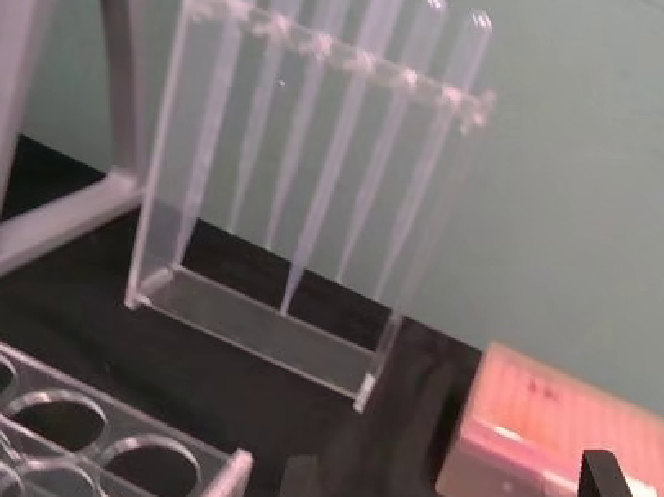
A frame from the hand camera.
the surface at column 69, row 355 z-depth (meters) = 0.354
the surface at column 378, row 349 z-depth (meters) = 0.363
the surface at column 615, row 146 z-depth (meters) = 0.661
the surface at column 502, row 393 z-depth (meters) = 0.332
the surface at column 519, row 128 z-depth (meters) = 0.694
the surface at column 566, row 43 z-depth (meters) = 0.644
